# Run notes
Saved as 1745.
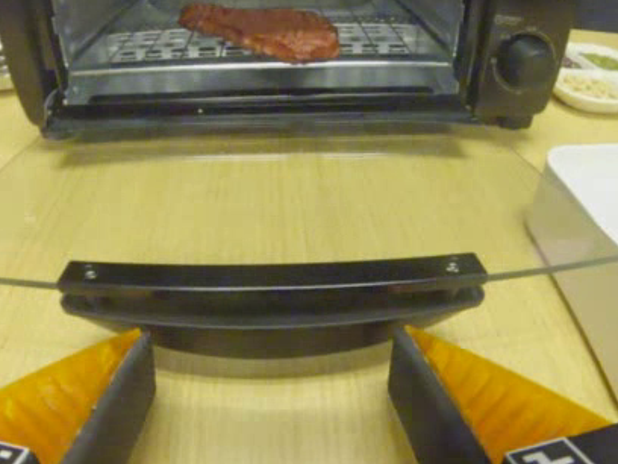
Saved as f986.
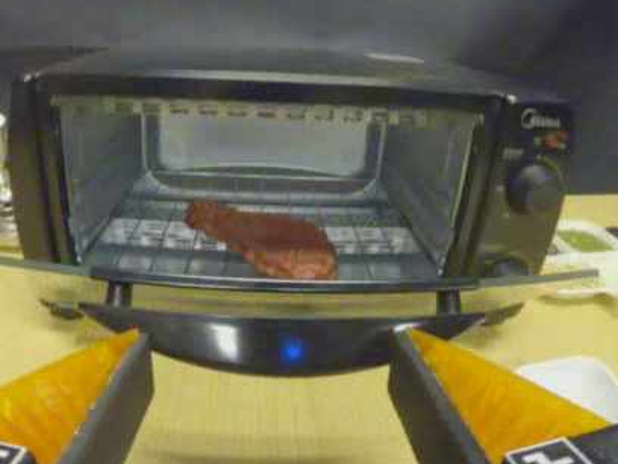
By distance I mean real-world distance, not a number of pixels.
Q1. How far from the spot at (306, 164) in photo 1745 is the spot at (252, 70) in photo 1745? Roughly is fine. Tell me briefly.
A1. Approximately 75 millimetres.

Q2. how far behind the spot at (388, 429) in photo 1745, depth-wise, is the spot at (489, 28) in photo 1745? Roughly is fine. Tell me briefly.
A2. The spot at (489, 28) in photo 1745 is 90 millimetres farther back.

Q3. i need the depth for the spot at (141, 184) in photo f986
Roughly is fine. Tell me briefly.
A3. I'd estimate 445 millimetres.

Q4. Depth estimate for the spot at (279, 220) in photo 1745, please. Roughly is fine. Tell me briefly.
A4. About 237 millimetres.

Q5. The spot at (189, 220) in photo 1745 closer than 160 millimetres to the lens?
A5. no

